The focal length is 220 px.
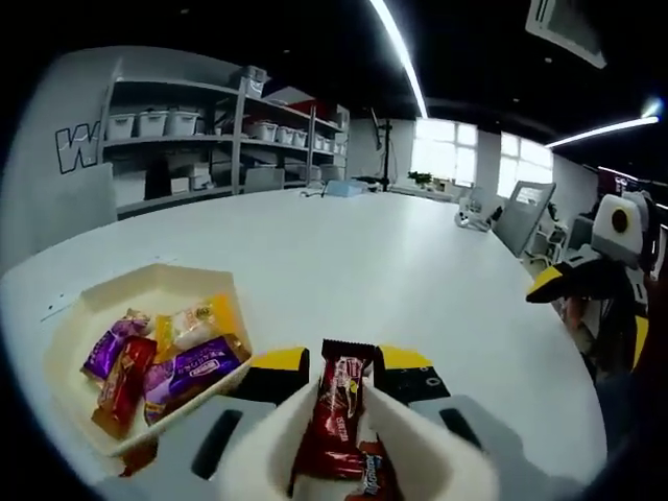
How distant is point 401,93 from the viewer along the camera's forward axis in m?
3.656

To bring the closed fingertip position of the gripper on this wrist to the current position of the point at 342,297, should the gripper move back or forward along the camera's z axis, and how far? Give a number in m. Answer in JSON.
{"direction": "forward", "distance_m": 0.108}

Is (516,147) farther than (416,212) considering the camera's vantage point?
Yes

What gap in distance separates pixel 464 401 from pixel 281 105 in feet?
9.876

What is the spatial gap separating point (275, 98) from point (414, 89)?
2.359 metres

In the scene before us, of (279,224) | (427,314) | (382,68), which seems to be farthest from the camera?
(382,68)

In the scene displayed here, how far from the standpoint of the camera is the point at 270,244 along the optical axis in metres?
0.374

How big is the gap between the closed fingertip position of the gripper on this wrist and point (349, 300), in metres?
0.104

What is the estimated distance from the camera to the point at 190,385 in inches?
3.07

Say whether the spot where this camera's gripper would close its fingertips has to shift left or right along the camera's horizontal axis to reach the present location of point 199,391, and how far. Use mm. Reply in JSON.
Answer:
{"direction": "left", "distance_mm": 68}

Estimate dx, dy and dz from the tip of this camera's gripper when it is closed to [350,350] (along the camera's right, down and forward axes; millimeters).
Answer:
(10, 15, 13)

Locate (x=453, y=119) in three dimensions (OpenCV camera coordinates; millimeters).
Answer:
(2817, -3253, 4200)

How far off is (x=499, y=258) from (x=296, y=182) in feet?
10.342

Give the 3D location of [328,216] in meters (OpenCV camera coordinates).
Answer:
(-0.031, -0.101, 0.632)

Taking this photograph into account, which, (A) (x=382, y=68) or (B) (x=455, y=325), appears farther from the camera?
(A) (x=382, y=68)

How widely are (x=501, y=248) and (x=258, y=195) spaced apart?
3.484 feet

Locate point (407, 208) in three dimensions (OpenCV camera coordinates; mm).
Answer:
(311, -197, 959)

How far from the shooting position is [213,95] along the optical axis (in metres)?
1.578

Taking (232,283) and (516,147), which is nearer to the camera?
(232,283)

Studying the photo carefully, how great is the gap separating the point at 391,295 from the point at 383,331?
2.54 inches

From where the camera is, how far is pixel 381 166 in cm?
514.2

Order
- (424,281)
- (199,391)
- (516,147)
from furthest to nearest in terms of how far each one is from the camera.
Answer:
1. (516,147)
2. (424,281)
3. (199,391)

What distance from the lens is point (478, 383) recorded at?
0.118 m

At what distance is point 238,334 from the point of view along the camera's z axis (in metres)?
0.122

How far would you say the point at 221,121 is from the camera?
218.6 centimetres

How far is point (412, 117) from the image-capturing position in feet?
15.136

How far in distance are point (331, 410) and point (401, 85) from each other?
15.525 ft
